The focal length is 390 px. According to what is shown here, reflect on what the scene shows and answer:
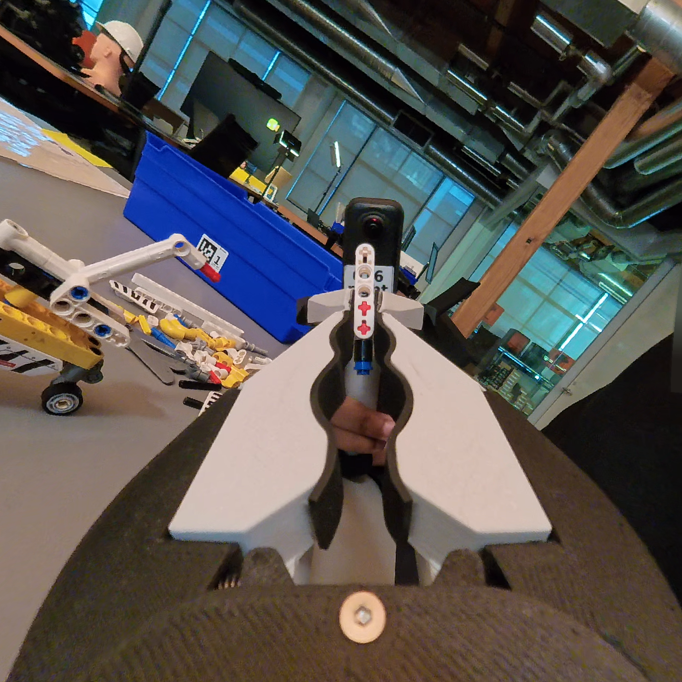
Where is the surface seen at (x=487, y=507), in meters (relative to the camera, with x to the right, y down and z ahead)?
(0.026, 0.030, 0.065)

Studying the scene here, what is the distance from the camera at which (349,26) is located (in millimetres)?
4705

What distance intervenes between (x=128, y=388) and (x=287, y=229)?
46.6cm

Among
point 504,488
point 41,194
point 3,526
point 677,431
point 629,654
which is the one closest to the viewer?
point 629,654

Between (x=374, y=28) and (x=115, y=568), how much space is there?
5453mm

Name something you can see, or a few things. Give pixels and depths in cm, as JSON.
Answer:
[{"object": "blue bin", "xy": [232, 235], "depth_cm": 44.9}, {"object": "blue pin", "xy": [361, 366], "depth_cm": 13.9}, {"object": "grey table", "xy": [6, 491], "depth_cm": 14.2}, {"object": "red peg", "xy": [211, 273], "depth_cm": 19.0}]

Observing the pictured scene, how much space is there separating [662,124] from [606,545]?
3.178 metres

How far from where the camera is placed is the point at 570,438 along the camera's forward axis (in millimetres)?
321

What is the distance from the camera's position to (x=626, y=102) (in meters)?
2.455

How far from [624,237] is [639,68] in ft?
5.336

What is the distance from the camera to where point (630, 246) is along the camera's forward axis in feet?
12.334

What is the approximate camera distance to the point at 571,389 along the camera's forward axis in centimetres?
357.0

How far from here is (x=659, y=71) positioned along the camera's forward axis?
2.380m

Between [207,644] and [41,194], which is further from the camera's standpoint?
[41,194]

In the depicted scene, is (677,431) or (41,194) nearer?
(677,431)

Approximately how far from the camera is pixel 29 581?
12.2 cm

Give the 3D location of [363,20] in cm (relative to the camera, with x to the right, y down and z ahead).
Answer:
(27.8, -344.8, 432.6)

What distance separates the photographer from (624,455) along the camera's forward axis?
26.7cm
